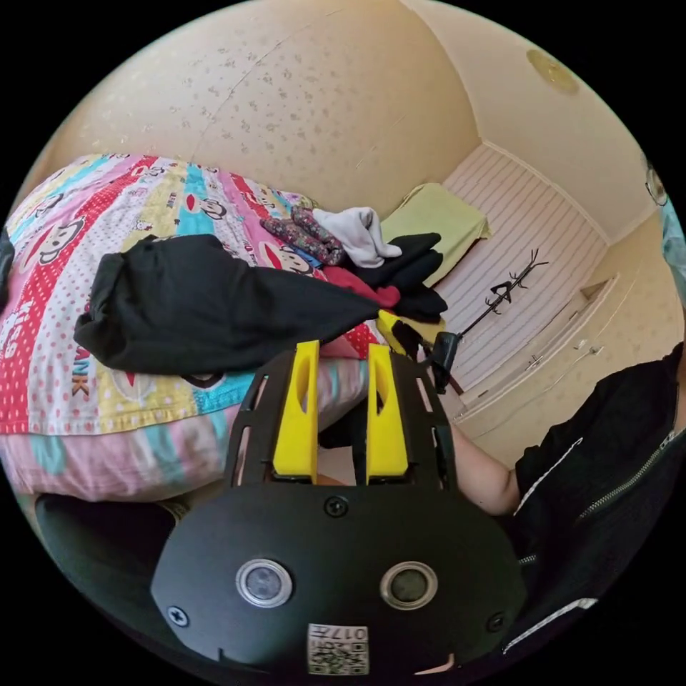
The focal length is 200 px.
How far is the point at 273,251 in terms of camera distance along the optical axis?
0.60m

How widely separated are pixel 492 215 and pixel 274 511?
2.65m

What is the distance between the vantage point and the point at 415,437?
2.82 inches

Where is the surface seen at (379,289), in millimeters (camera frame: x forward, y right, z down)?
(707, 125, -220)

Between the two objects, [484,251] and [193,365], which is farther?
[484,251]

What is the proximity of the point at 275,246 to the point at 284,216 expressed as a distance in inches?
18.05

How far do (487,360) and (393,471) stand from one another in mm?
2478

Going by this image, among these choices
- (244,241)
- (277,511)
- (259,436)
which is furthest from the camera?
(244,241)

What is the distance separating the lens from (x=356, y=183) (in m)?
1.43

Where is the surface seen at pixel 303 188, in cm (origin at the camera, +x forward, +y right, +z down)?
(128.3, -33.2, -127.8)

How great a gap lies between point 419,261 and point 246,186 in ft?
3.75

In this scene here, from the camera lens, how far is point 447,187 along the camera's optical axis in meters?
1.72

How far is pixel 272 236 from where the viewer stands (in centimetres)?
64.9

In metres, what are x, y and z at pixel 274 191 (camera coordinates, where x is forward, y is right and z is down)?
(1.128, -0.507, -1.122)

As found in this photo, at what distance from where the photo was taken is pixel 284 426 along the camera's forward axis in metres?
0.07

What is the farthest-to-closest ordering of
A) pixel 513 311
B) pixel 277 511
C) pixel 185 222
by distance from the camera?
1. pixel 513 311
2. pixel 185 222
3. pixel 277 511

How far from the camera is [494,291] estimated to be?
67.06 inches

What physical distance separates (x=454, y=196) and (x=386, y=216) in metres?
0.78

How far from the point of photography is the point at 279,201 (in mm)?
1061

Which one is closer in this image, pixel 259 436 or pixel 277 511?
pixel 277 511

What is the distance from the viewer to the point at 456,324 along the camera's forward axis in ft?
6.85

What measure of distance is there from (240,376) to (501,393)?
2.23 m
